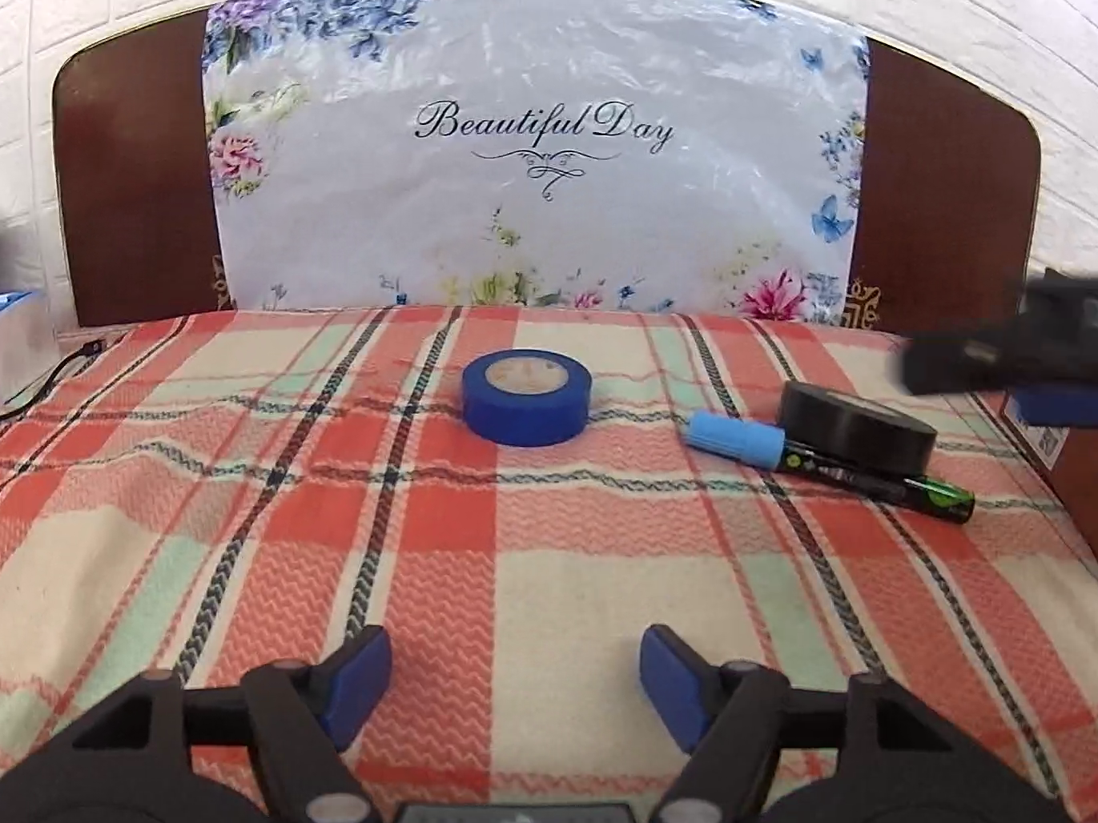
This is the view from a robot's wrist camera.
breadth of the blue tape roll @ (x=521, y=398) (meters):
0.05
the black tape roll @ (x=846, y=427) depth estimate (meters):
0.21
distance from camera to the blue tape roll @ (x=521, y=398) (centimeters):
23
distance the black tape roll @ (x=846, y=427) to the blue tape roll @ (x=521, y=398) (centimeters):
13
